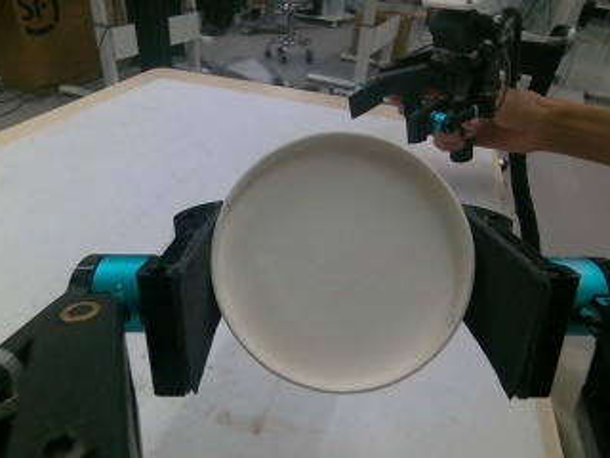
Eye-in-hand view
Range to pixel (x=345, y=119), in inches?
22.6in
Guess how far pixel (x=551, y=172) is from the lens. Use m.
1.910m
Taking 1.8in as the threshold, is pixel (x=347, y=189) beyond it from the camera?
Yes
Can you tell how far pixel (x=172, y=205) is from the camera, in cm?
36.1cm
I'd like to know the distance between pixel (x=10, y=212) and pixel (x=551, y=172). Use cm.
211.1cm
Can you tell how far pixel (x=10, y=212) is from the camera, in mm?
331mm
